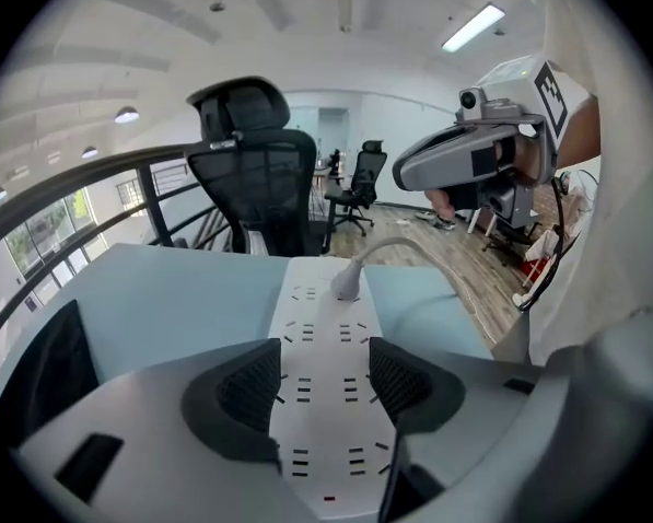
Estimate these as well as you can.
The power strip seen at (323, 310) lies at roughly fourteen centimetres from the camera.
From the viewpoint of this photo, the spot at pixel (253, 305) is eighteen centimetres away.
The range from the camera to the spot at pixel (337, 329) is thirteen centimetres.
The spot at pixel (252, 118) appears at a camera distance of thirty-six centimetres.
